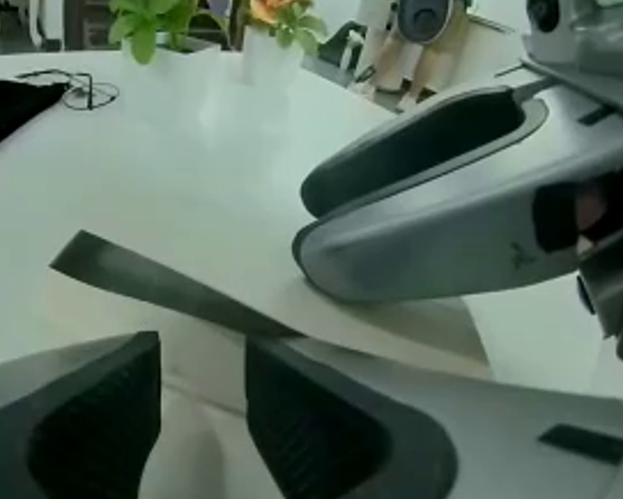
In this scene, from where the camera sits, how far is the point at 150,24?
18.2 centimetres

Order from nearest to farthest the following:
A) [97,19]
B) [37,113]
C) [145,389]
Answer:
[145,389] < [37,113] < [97,19]

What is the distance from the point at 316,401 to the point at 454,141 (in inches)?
4.55

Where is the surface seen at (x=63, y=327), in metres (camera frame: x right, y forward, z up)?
(-0.095, 0.117, -0.037)

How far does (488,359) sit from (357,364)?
126 mm

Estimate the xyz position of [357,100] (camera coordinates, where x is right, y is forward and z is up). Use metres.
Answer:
(0.073, 0.478, 0.207)

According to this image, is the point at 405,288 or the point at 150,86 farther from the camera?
the point at 150,86

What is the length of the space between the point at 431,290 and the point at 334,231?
3.2cm

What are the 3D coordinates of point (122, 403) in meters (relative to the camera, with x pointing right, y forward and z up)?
(-0.043, 0.078, -0.041)

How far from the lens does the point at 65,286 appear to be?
0.129m

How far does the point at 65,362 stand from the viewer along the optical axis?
70 mm

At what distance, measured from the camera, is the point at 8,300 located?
0.368ft

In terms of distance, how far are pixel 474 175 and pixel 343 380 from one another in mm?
59

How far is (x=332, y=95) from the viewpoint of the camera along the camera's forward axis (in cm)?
46.3

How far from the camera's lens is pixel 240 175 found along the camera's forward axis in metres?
0.237

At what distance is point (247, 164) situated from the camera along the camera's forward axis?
252 mm

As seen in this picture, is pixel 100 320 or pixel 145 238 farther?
pixel 145 238

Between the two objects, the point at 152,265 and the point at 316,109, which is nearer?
the point at 152,265

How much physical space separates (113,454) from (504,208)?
0.363 ft

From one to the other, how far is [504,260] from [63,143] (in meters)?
0.258

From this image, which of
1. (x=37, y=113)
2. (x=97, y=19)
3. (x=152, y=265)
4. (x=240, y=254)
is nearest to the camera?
(x=152, y=265)

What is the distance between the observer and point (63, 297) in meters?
0.125

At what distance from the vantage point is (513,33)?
2.103 metres
